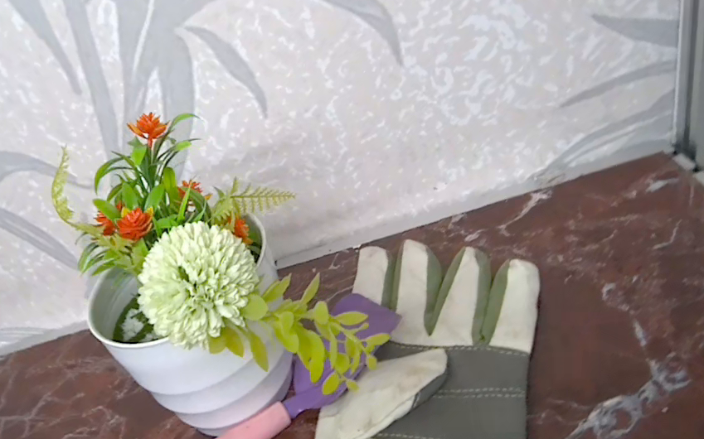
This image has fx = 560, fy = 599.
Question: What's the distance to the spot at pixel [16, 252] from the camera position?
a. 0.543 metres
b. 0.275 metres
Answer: a

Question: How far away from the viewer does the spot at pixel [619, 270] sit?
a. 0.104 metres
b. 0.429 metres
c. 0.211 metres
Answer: b

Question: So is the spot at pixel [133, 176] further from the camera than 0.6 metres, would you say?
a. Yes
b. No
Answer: b

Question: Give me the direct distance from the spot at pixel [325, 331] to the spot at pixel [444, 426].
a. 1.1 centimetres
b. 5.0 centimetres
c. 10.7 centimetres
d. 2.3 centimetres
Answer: c

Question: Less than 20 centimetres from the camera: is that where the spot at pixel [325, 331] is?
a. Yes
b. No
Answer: b

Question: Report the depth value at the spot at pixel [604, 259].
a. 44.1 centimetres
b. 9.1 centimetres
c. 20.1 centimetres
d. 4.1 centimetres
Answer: a

